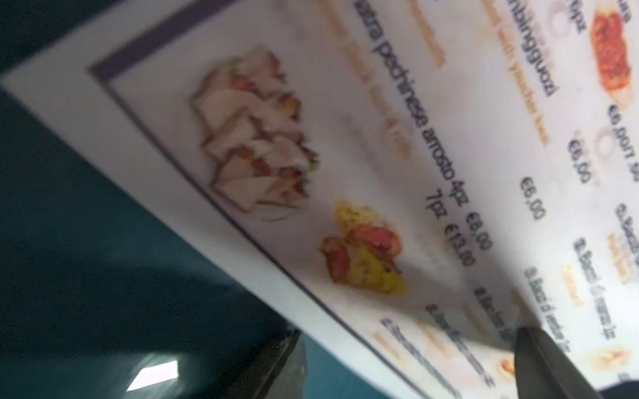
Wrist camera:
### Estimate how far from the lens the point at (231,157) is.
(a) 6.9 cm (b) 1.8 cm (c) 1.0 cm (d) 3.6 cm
(a)

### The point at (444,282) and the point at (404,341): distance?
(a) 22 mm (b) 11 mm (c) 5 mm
(a)

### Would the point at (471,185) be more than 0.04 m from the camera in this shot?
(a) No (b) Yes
(b)

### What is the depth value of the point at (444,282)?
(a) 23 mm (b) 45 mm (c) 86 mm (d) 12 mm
(c)

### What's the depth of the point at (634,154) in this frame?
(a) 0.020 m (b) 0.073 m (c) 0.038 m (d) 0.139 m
(b)

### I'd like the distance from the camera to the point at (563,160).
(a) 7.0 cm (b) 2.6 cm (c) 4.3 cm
(a)

